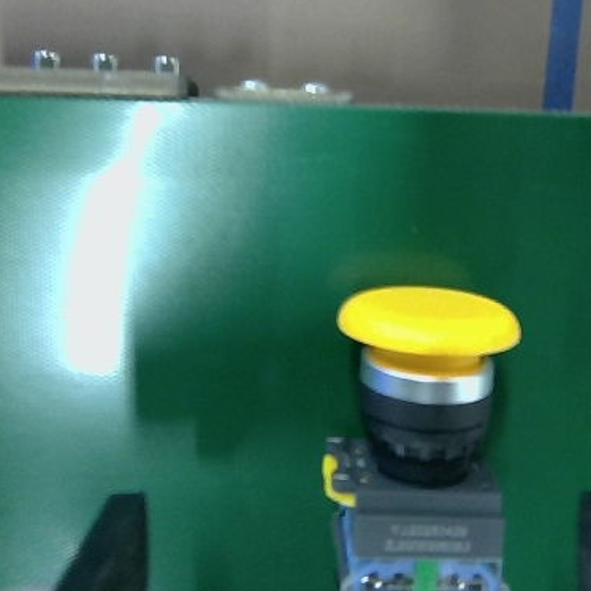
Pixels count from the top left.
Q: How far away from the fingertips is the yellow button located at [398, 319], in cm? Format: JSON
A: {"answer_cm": 4.2}
